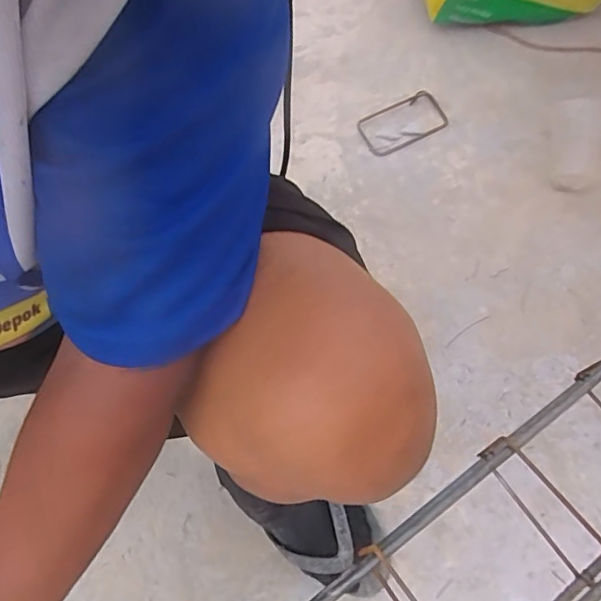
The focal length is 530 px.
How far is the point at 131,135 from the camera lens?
0.191 metres

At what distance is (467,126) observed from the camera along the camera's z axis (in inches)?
38.17

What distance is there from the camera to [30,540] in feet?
1.019

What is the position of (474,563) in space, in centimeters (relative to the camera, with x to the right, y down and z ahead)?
(21.2, 32.1, 64.5)

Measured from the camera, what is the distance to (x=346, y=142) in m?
0.995

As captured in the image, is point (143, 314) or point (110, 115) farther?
point (143, 314)

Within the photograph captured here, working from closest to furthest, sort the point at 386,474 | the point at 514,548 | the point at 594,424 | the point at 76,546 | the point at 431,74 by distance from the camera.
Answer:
1. the point at 386,474
2. the point at 76,546
3. the point at 514,548
4. the point at 594,424
5. the point at 431,74

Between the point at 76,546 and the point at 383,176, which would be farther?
the point at 383,176

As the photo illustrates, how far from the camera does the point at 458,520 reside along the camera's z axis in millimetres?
667

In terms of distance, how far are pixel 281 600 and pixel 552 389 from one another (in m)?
0.458

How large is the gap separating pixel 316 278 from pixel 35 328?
0.171 metres

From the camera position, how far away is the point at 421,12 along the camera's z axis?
3.799 feet

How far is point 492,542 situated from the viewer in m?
0.655

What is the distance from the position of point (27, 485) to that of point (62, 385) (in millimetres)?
65

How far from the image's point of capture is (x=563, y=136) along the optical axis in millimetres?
920

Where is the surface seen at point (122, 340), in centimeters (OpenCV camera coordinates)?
(-8.1, 1.8, 24.0)

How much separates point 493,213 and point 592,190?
17.2 centimetres

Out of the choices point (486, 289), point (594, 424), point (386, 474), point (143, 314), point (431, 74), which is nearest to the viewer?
point (143, 314)

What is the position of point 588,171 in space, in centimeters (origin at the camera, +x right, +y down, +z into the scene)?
(48.0, -21.6, 88.0)

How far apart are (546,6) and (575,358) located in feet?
2.347

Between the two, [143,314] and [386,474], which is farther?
[386,474]

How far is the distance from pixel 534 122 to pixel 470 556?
2.440 ft

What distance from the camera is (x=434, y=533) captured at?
2.175ft
